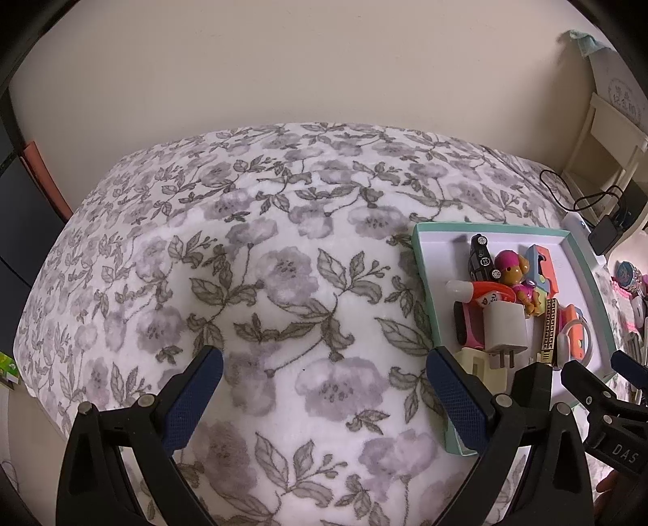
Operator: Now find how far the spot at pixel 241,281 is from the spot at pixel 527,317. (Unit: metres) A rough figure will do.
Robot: 0.32 metres
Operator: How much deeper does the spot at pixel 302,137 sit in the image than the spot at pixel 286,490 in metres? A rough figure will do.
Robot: 0.28 metres
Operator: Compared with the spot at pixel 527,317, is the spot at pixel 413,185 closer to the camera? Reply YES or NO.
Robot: NO
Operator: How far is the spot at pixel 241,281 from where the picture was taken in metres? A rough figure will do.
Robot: 0.26 metres
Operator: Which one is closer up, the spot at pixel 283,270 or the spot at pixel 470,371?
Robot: the spot at pixel 470,371
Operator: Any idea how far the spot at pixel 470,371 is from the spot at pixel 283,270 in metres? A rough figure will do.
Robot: 0.21 metres
